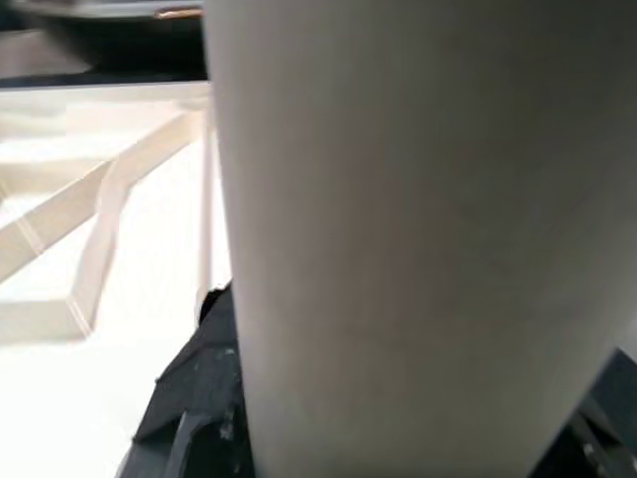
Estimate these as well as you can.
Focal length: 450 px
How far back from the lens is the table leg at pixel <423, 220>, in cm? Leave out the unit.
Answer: 4.8
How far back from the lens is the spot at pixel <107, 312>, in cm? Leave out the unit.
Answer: 15.9
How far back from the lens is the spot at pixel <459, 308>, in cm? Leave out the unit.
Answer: 5.3
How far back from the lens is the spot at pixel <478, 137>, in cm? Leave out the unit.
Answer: 4.3
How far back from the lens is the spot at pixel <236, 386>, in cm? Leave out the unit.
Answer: 6.3
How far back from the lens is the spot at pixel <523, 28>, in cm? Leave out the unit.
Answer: 4.0
